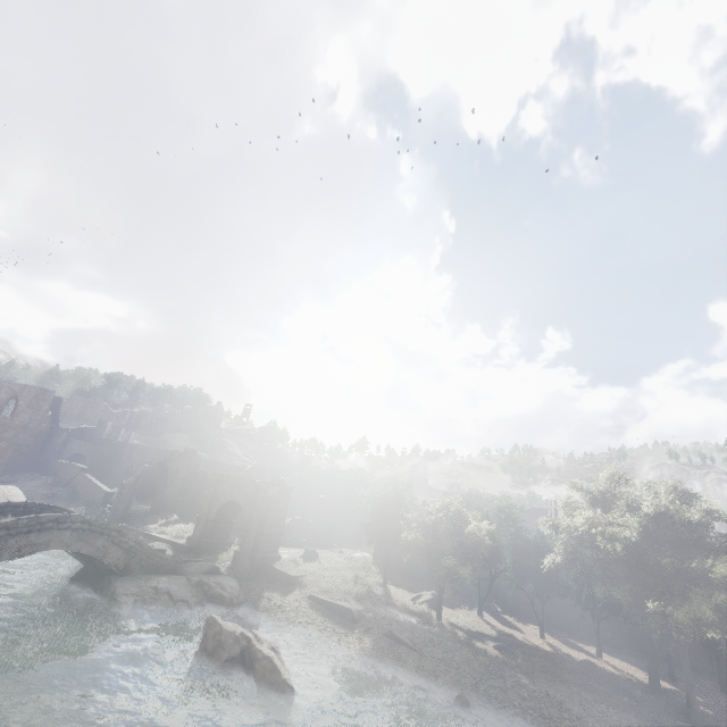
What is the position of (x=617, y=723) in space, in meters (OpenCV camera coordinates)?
(12.33, 17.46, 17.66)

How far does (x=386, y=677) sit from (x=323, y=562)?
679 inches

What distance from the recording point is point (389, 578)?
1371 inches

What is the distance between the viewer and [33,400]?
45.5 metres

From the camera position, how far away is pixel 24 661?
14641mm

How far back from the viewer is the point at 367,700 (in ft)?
55.8

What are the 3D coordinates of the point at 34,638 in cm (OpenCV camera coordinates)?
(-1490, 1248, 1647)

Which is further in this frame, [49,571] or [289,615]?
[49,571]

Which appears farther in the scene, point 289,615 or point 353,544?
point 353,544

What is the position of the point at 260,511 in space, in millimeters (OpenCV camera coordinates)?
(-7835, 11298, 27703)

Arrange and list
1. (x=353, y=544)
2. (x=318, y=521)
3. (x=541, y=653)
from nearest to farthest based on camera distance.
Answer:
(x=541, y=653)
(x=318, y=521)
(x=353, y=544)

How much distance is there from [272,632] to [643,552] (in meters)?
23.1

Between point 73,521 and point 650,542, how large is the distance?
32957mm

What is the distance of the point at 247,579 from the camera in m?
25.9

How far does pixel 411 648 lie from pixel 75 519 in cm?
1965

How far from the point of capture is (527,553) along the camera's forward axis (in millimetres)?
30234

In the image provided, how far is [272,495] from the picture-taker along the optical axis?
29.9 metres

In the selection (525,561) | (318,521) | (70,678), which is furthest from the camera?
(318,521)

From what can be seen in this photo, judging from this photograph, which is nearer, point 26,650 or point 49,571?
point 26,650

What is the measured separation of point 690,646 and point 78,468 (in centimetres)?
6211

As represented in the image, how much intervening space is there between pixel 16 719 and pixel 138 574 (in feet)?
32.8

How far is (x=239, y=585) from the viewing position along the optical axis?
25016mm

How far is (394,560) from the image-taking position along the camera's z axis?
131 ft
